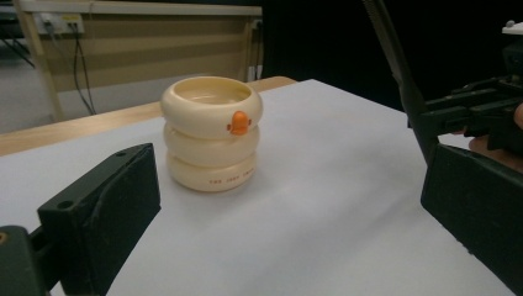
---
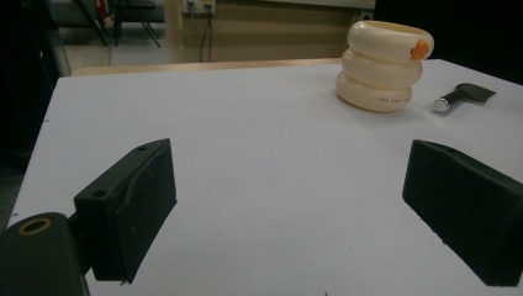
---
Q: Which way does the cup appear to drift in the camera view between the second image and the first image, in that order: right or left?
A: left
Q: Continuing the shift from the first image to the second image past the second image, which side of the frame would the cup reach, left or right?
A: right
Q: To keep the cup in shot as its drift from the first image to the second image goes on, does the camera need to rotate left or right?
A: right
